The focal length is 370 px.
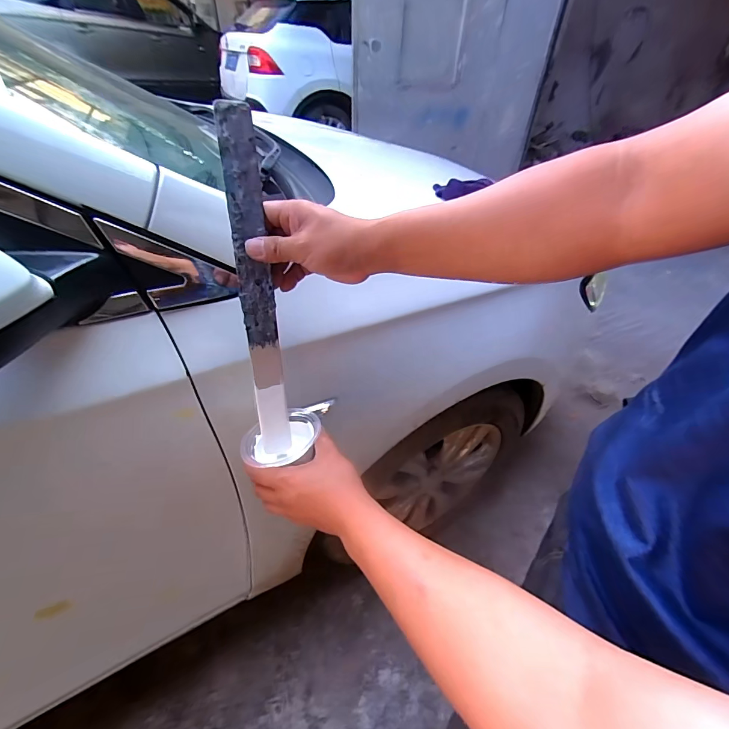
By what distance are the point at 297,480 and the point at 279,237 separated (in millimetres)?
236

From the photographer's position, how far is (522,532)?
3.950 ft

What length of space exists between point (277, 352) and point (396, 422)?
294mm

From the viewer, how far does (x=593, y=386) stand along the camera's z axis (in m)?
1.772

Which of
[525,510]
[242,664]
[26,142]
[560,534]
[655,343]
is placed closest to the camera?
[26,142]

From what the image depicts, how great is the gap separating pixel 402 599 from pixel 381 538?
0.156 ft

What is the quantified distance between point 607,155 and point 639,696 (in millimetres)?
338

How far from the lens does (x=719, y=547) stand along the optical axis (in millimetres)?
189

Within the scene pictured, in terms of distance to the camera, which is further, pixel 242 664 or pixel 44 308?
pixel 242 664

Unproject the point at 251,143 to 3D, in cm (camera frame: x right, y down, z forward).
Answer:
(-10.0, -19.6, 33.1)

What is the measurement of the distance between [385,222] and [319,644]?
1.052 meters

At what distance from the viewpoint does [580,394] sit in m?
1.721

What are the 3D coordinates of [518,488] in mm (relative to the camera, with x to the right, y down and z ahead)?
(554, 446, 1335)

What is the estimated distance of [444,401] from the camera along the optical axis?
66.5 cm

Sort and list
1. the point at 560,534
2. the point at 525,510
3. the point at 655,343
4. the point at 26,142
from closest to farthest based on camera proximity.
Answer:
1. the point at 26,142
2. the point at 560,534
3. the point at 525,510
4. the point at 655,343

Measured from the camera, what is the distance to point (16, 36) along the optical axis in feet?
2.708

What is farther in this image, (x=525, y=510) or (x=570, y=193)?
(x=525, y=510)

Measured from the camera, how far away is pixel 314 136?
53.79 inches

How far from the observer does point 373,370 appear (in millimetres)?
562

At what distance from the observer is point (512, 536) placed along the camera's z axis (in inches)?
46.75

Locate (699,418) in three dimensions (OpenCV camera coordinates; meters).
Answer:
(0.189, 0.030, 0.210)

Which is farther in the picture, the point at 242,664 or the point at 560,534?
the point at 242,664

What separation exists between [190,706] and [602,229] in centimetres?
119.4
